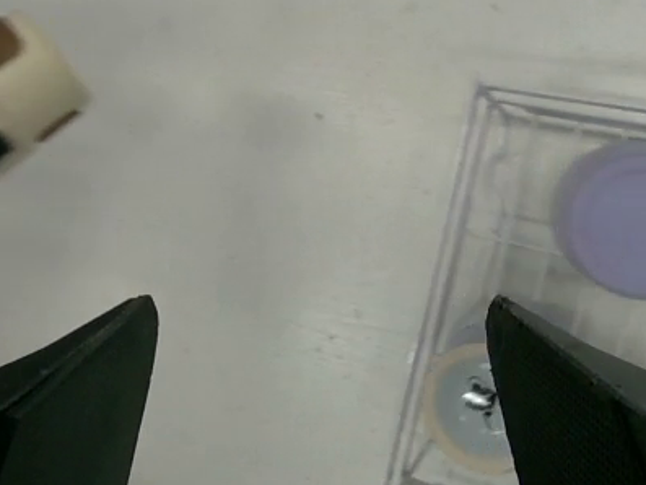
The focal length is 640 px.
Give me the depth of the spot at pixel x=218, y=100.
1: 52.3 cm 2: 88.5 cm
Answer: 1
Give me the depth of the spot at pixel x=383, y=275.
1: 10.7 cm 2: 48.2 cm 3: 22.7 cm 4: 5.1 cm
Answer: 2
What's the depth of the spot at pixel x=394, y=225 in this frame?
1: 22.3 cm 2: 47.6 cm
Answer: 2
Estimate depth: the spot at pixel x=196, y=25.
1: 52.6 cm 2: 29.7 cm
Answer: 1
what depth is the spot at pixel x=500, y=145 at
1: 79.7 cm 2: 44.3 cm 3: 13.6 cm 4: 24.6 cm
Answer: 2
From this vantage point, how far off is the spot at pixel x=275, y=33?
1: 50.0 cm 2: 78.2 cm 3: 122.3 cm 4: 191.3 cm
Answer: 1
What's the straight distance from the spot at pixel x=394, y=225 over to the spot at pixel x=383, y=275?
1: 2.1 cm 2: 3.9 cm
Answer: 2
